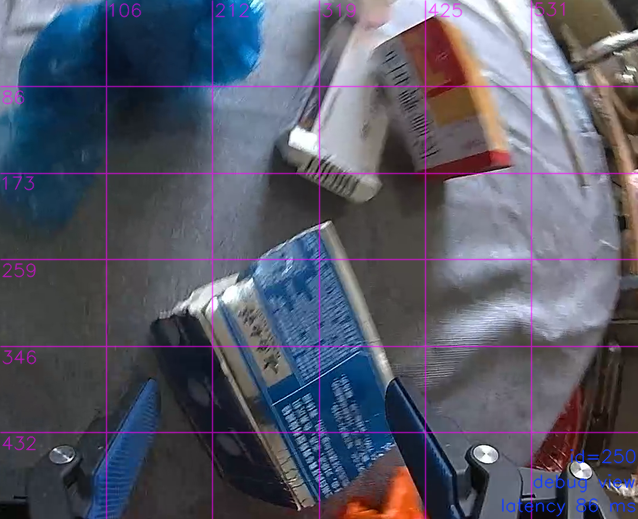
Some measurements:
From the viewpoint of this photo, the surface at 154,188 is 13.4 cm away.
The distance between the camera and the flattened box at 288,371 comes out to 10.3 cm.
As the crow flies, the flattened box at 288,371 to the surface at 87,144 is 11.1 cm.
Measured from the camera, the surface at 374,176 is 16.3 cm away.
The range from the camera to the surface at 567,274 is 27.1 cm.
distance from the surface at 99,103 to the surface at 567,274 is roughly 35.1 cm
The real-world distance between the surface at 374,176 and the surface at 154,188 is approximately 9.6 cm.
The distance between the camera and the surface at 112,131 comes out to 12.8 cm.
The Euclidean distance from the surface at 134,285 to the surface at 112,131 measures 6.7 cm.
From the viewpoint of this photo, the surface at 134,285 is 12.4 cm away.
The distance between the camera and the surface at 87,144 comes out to 11.4 cm.
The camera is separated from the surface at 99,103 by 10.9 cm.
